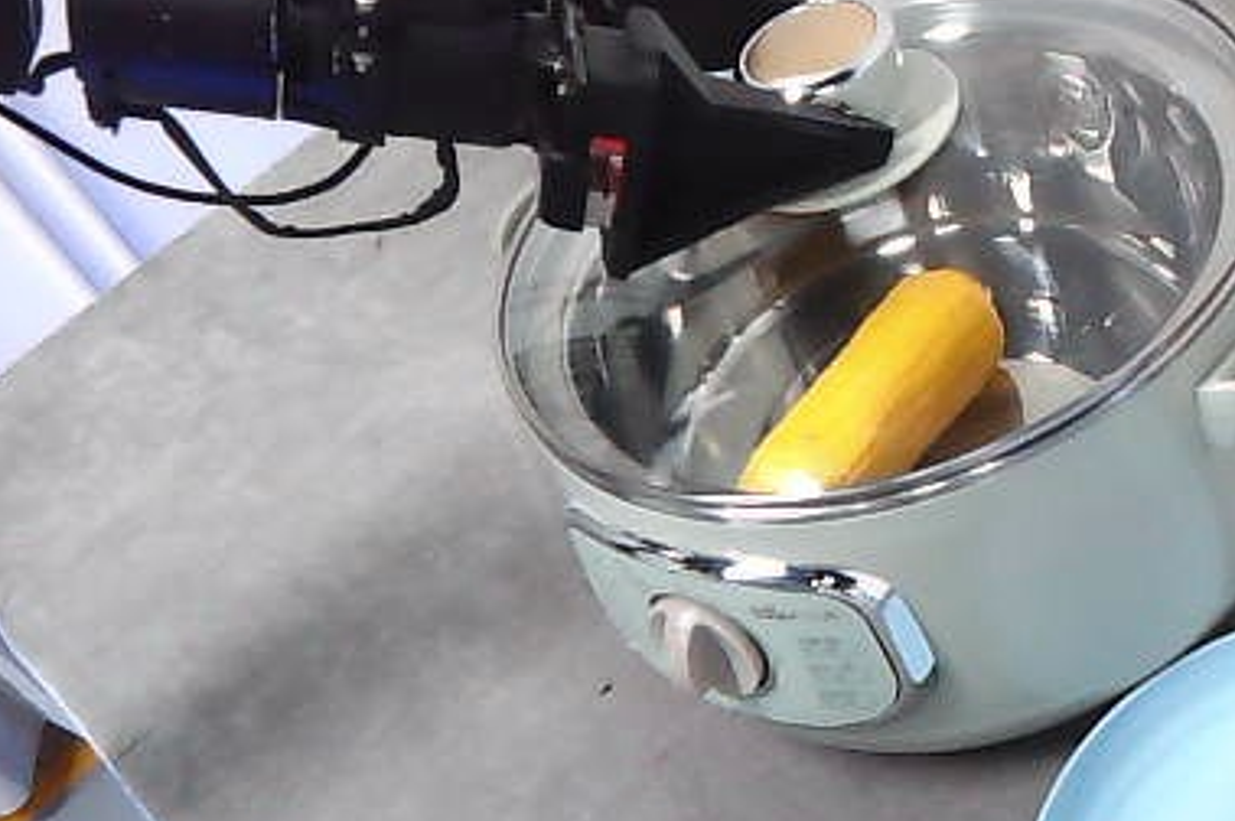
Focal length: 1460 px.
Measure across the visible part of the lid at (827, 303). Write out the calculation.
Real span ≈ 22.7 cm
Edges: (581, 476), (1224, 26)
Apparent span = sqrt((1224 - 581)^2 + (476 - 26)^2) = 785 px
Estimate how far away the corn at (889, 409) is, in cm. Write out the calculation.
Real span ≈ 4.1 cm
Edges: (833, 361), (930, 444)
Apparent span = sqrt((930 - 833)^2 + (444 - 361)^2) = 128 px
Depth = focal length * real span / apparent span = 1460 * 4.1 / 128 = 46.8 cm
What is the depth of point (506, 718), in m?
0.54
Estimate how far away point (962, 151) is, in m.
0.49
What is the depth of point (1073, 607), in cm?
40.2
